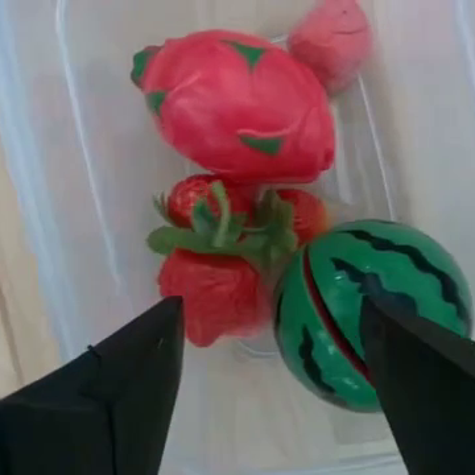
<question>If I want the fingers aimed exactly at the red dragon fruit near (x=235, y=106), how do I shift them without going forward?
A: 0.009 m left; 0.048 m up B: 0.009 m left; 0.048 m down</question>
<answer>A: 0.009 m left; 0.048 m up</answer>
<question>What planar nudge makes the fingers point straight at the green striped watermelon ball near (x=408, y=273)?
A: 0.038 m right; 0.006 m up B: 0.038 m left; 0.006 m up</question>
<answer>A: 0.038 m right; 0.006 m up</answer>
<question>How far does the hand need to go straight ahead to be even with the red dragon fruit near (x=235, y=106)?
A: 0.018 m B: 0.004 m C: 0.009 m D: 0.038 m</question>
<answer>D: 0.038 m</answer>
